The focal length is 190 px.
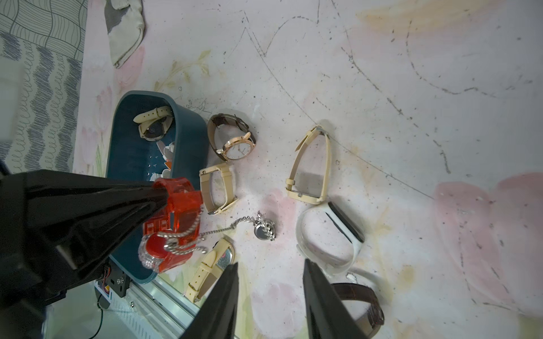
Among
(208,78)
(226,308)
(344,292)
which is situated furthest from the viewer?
(208,78)

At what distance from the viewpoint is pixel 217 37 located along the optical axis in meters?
0.292

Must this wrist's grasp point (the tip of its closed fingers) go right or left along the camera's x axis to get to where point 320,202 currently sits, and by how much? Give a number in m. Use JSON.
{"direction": "right", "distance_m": 0.052}

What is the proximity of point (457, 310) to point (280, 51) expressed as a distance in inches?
11.68

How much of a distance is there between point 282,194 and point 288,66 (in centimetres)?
14.8

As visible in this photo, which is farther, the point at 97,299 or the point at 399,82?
the point at 97,299

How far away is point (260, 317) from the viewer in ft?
0.806

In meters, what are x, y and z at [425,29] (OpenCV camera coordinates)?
(0.142, -0.115, 0.172)

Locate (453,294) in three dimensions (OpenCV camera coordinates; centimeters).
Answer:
(15.5, 10.1, 15.9)

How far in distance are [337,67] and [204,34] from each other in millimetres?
225

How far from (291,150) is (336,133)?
54 millimetres

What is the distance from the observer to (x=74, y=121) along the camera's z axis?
1.853 ft

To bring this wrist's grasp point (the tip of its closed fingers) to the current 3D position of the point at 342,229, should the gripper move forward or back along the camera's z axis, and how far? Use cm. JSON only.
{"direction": "forward", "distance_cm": 8.8}

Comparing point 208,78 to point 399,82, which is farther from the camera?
point 208,78

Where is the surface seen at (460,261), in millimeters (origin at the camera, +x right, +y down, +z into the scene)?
(160, 75, 158)

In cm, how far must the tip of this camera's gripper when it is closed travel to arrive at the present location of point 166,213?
10.8

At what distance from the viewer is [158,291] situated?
13.48 inches

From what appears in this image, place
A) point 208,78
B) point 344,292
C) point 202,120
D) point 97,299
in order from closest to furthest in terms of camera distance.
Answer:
1. point 344,292
2. point 202,120
3. point 208,78
4. point 97,299

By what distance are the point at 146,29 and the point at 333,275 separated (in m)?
0.512

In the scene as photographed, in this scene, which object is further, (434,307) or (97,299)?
(97,299)

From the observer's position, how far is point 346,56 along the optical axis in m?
0.203

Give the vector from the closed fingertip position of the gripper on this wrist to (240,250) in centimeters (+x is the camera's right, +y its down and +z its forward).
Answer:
(-3.9, 5.8, 16.8)

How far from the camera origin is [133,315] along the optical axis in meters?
0.371

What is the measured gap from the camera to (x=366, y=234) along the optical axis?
0.190m

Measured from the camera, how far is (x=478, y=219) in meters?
0.153

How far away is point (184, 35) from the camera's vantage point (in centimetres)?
32.7

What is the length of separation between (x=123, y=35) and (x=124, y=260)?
1.401 ft
